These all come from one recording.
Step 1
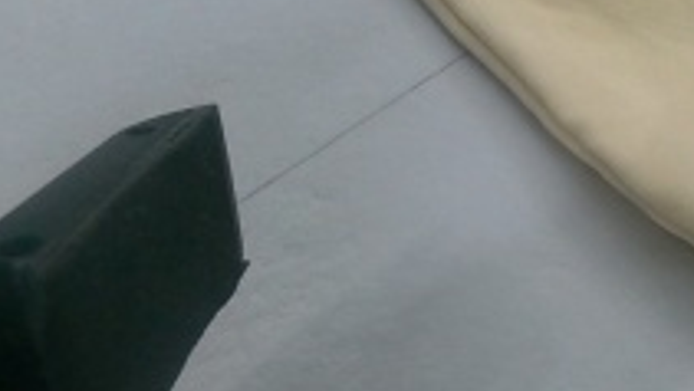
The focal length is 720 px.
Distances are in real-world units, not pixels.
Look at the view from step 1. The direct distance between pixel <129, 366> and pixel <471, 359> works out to 69 mm.
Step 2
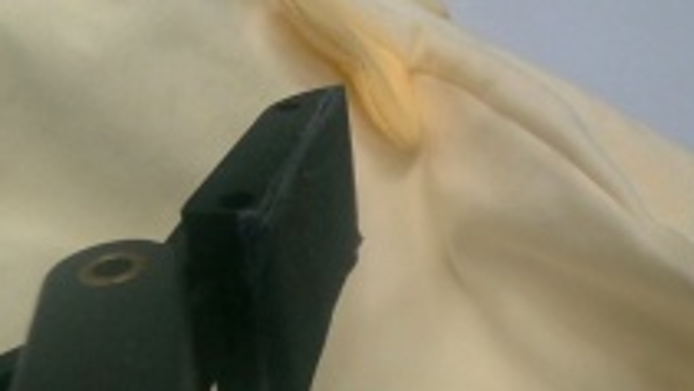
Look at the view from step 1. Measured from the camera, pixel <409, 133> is 152 mm away.
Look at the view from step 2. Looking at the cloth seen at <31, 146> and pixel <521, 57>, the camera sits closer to the cloth seen at <31, 146>.
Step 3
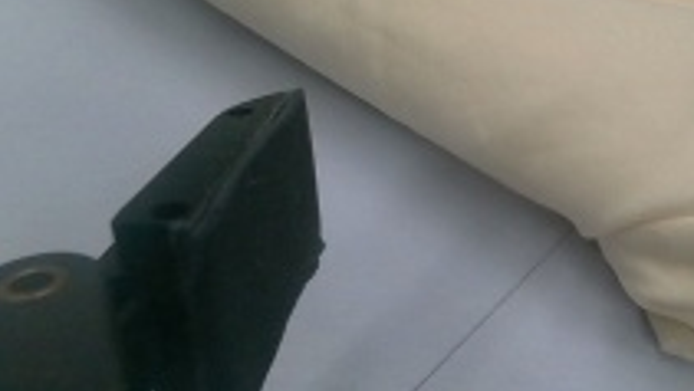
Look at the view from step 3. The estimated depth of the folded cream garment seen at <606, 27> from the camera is 173 mm.
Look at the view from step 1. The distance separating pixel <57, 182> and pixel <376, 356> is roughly 69 mm.
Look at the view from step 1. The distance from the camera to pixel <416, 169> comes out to 148 mm.
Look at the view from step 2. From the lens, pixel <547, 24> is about 228 mm away.
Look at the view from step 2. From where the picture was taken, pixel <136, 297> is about 77 mm away.
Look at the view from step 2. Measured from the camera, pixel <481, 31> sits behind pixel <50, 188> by 68 mm.
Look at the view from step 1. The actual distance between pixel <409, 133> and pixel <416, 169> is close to 9 mm.
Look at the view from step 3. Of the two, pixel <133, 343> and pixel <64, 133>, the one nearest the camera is pixel <133, 343>.
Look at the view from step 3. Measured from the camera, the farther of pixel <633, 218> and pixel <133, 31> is pixel <133, 31>.
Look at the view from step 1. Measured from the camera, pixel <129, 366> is 79 mm away.
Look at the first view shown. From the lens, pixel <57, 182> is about 81 mm away.
